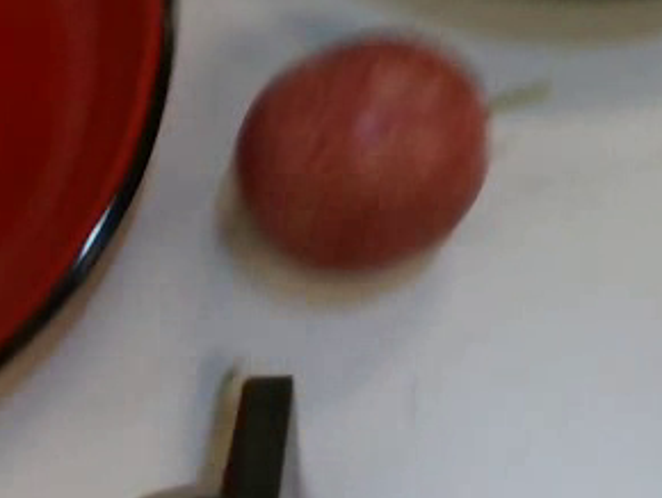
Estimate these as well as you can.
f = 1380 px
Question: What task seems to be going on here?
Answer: Probably picking up a piece of fruit

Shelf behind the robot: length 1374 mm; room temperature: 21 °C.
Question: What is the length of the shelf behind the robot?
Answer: 1374 mm

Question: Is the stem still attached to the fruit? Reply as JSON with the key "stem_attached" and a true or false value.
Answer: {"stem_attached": true}

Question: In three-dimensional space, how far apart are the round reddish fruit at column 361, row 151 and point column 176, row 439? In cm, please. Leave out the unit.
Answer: 9.4

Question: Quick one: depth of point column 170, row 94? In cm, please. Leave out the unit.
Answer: 39.7

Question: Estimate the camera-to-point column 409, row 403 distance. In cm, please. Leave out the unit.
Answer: 37.0

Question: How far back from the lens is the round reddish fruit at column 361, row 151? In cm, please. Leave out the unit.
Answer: 33.6

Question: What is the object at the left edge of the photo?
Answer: It looks like part of a shiny red plate or bowl with a black rim.

